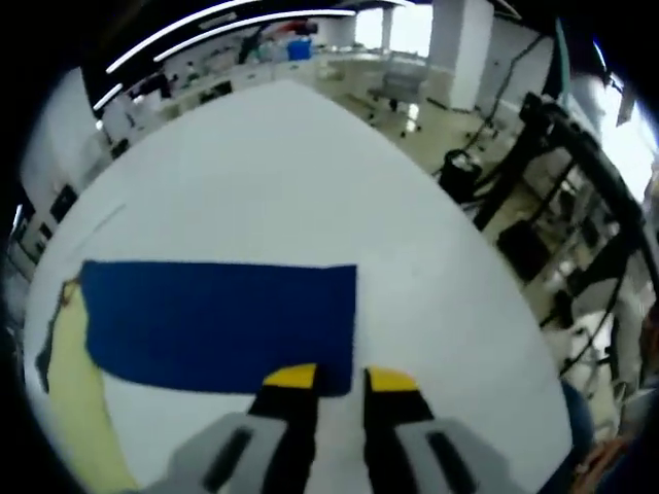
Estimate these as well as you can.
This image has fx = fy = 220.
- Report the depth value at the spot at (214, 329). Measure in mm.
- 134mm
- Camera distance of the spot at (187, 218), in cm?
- 20.0cm
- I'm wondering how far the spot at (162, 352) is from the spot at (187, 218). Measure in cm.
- 15.0cm
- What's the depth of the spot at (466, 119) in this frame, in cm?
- 232.5cm
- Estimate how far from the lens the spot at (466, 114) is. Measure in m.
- 2.496m
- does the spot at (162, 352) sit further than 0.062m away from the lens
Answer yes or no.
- yes
